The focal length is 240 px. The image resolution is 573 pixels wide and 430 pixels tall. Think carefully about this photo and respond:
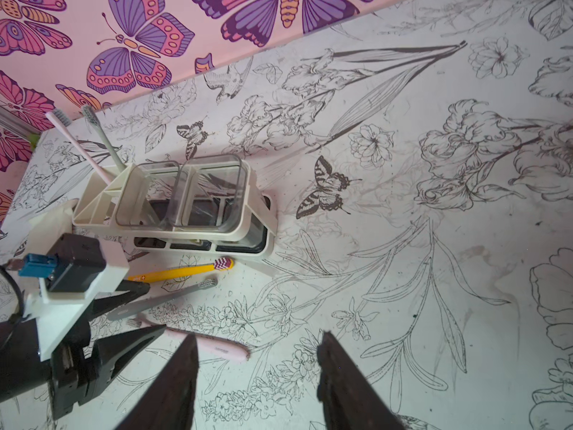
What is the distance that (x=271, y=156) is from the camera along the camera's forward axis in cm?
36.9

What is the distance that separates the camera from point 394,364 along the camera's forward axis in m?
0.247

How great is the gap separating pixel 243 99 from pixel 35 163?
0.585 m

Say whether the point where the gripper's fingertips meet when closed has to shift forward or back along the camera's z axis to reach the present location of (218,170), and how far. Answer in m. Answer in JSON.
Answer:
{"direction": "forward", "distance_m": 0.159}

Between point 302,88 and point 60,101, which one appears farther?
point 60,101

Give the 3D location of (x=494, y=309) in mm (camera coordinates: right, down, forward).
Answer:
(187, 80, 246)

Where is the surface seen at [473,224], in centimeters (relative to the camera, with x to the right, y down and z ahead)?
(19.0, 0.9, 27.5)

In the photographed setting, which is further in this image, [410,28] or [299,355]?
[410,28]

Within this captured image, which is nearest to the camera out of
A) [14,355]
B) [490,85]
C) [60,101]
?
[14,355]

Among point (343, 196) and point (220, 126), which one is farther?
point (220, 126)

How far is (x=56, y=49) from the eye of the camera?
1.468ft

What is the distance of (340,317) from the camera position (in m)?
0.272

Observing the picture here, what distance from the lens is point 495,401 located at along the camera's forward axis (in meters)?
0.225

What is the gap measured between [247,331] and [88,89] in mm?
654

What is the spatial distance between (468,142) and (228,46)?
445mm

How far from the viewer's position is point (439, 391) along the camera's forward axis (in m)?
0.234

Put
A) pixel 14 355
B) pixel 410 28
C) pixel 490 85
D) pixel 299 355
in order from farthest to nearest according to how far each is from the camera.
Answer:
pixel 410 28 → pixel 490 85 → pixel 299 355 → pixel 14 355

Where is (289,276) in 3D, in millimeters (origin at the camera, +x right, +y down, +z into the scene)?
(2, 69, 299)

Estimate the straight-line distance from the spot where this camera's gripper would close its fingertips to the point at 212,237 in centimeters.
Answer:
15.9

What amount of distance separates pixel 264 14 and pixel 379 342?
517 mm

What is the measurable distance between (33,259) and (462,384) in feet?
1.152

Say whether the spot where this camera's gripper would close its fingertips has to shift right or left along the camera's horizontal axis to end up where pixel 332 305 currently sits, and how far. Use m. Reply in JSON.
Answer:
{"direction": "right", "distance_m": 0.060}

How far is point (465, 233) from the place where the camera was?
0.899 feet

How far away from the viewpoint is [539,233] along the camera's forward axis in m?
0.260

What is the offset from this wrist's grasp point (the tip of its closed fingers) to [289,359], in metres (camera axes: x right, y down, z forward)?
(0.013, 0.097, 0.172)

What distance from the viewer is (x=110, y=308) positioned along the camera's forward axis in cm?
25.9

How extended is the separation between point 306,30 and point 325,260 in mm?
421
